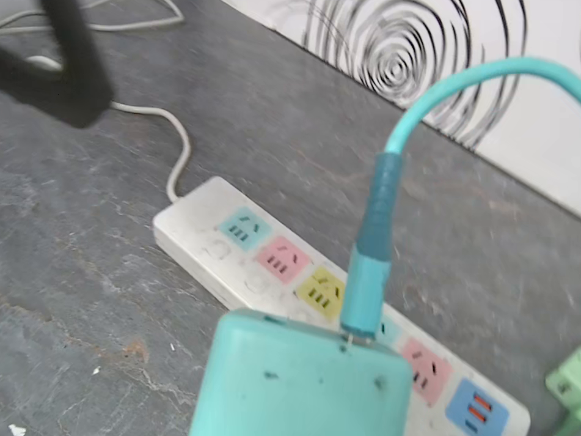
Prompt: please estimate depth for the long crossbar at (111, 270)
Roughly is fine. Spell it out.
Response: Not in this picture

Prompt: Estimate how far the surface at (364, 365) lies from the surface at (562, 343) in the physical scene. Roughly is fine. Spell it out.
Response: Thirty-six centimetres

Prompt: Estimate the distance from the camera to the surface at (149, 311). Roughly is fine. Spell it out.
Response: Thirty-one centimetres

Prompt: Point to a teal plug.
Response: (289, 431)

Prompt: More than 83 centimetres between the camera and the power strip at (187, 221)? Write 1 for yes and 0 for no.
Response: 0

